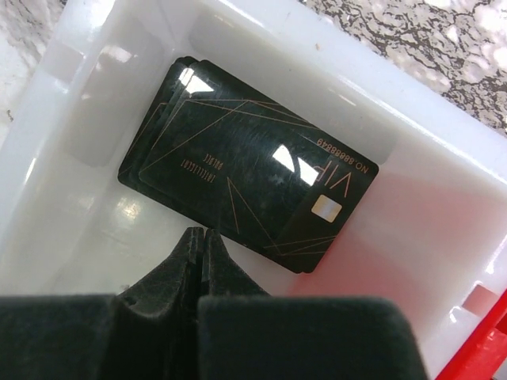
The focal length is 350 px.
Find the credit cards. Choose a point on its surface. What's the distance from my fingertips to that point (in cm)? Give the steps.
Where the fingertips would meet: pixel (205, 235), depth ≈ 14.9 cm
Credit cards: pixel (248, 186), depth ≈ 14.2 cm
Forward = object depth - fingertip depth = 14.2 - 14.9 = -0.7 cm
Right of the fingertips ≈ 1.8 cm
Down from the fingertips ≈ -2.1 cm
Distance = sqrt(forward^2 + right^2 + down^2) = sqrt((-0.7)^2 + 1.8^2 + (-2.1)^2) = 2.9 cm
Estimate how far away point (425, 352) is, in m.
0.087
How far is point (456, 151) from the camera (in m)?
0.077
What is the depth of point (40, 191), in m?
0.079
